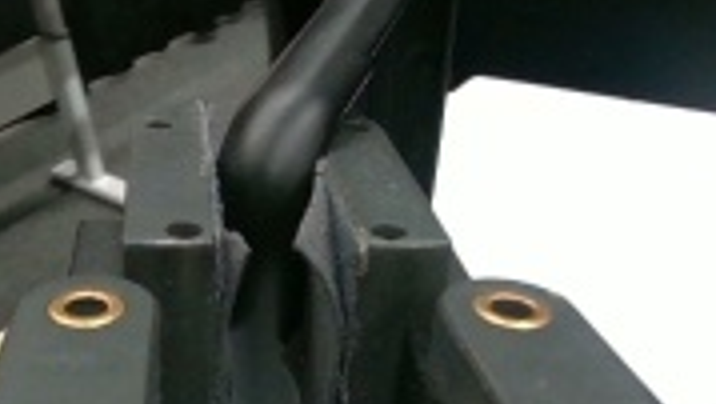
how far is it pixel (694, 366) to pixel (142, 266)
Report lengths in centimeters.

42.6 cm

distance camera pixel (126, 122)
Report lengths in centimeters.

224.5 cm

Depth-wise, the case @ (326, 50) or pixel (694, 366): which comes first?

The case @ (326, 50)

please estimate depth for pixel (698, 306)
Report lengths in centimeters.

49.8 cm

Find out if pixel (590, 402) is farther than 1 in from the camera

Yes

